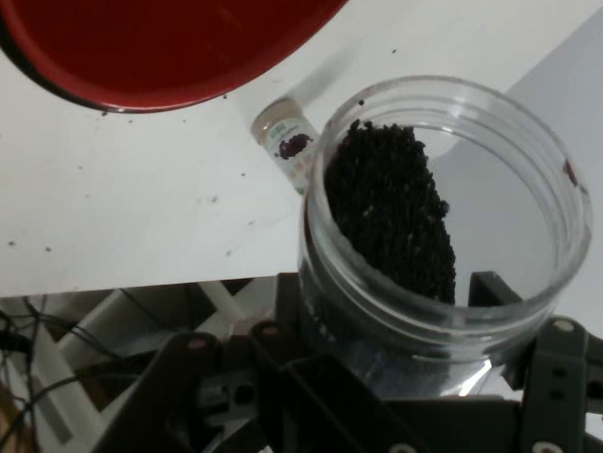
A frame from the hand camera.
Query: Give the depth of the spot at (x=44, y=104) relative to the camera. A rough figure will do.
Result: 27cm
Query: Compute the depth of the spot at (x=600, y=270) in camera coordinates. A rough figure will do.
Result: 79cm
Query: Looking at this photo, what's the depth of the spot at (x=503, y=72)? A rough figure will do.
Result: 70cm
